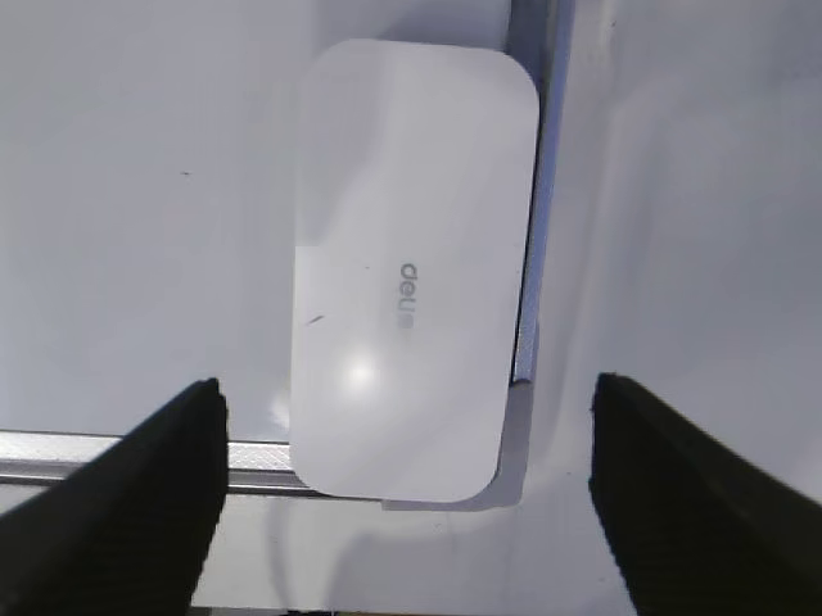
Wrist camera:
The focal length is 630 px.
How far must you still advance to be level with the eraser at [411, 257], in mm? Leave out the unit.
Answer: 56
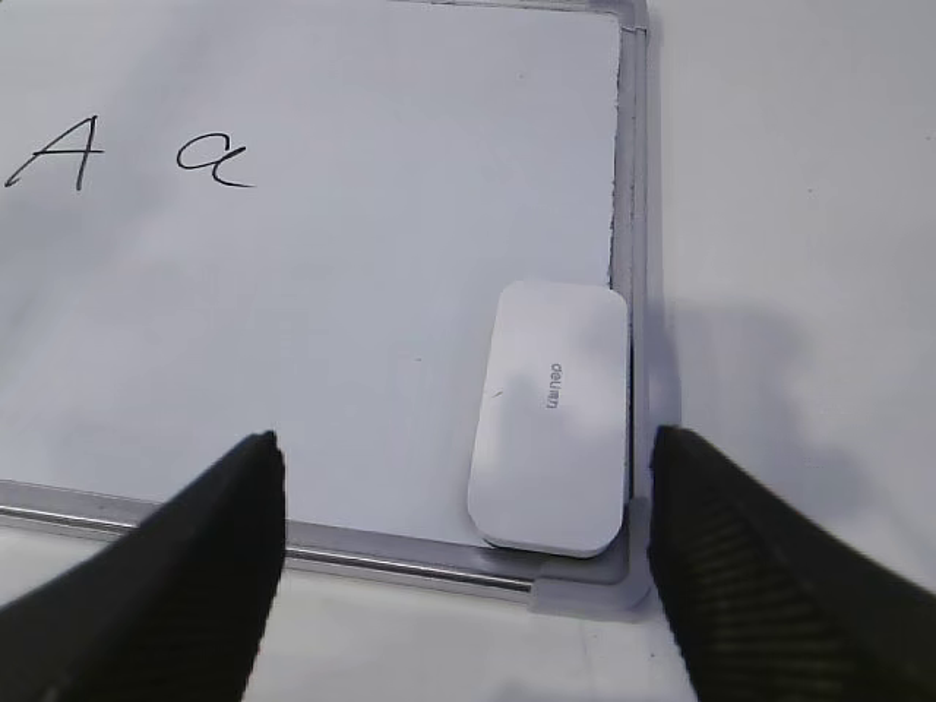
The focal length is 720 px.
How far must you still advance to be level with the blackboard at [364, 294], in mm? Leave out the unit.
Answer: 261
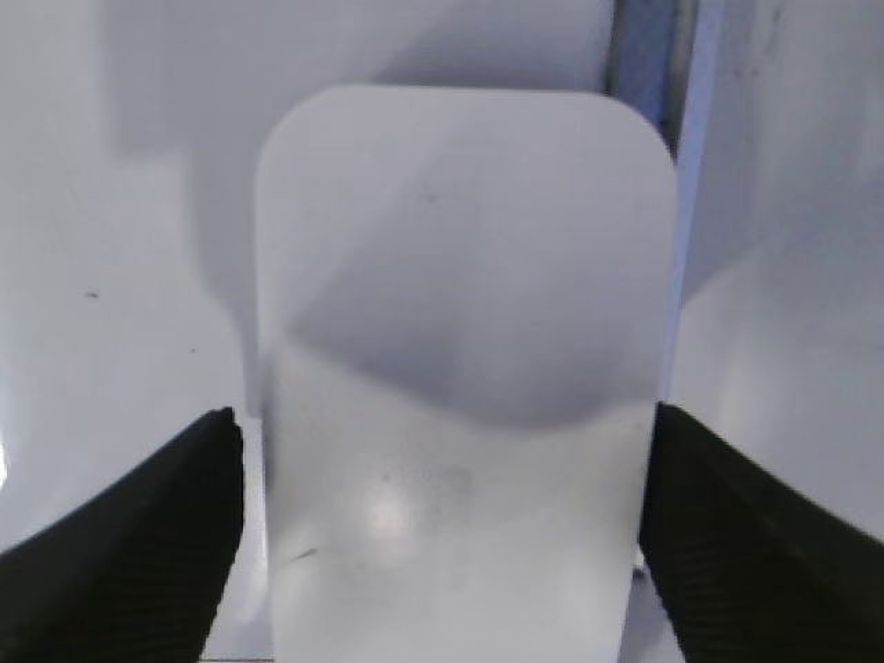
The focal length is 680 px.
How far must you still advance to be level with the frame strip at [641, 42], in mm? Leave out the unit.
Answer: 25
